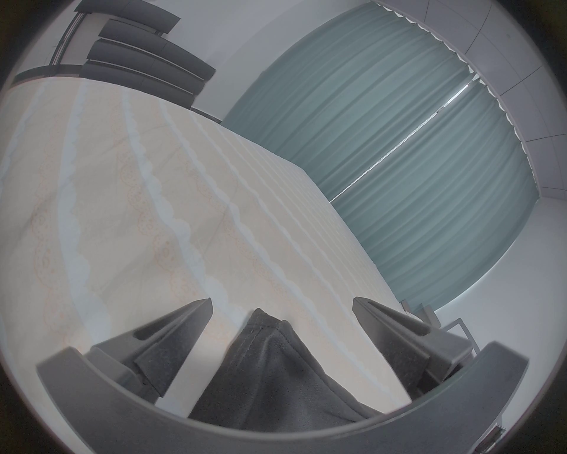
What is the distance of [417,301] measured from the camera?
124.1cm

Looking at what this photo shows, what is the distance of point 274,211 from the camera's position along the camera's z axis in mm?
269

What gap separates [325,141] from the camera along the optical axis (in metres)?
1.308

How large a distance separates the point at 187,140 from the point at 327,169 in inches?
53.05

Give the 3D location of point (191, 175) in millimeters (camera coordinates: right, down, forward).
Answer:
(-110, -62, 163)

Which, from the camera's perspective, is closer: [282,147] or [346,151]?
[346,151]

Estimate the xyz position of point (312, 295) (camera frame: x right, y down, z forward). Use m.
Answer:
(0.040, 0.093, 0.196)

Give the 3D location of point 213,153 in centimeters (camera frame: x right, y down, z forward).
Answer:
(-12.0, -12.7, 23.7)

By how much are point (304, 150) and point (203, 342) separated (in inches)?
62.29

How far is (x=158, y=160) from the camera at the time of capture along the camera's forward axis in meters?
0.132

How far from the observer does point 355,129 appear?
117.7 centimetres

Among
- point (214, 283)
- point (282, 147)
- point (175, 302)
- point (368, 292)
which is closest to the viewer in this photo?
point (175, 302)

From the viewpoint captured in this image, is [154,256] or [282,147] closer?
[154,256]

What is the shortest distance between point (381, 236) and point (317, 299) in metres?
1.385

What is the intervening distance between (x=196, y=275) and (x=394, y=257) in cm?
164.2

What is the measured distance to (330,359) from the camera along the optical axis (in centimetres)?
13.8

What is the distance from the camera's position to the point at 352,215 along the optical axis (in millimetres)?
1345

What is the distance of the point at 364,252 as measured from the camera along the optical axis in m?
0.853

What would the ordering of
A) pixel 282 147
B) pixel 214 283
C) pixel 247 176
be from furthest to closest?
pixel 282 147, pixel 247 176, pixel 214 283

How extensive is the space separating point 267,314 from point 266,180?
0.951 ft

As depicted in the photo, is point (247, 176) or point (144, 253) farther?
point (247, 176)

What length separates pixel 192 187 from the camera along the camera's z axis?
15.3 centimetres

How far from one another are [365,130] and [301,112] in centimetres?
65.8
